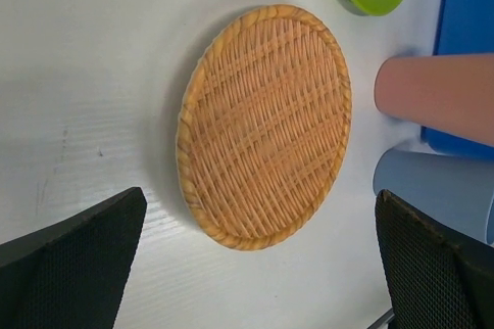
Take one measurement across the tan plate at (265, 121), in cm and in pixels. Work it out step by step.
True size: about 17.0 cm
Opposite edges: (239, 248), (288, 6)
Size in pixels = sqrt((288 - 239)^2 + (248 - 6)^2) = 247 px
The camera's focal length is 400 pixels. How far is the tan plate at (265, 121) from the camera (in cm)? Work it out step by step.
Distance = focal length * true size / size in pixels = 400 * 17.0 / 247 = 27.5 cm
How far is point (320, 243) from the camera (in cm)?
40.5
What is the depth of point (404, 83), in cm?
39.4
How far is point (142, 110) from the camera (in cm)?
23.1
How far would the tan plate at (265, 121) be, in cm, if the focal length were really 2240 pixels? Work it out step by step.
Distance = focal length * true size / size in pixels = 2240 * 17.0 / 247 = 154.2 cm
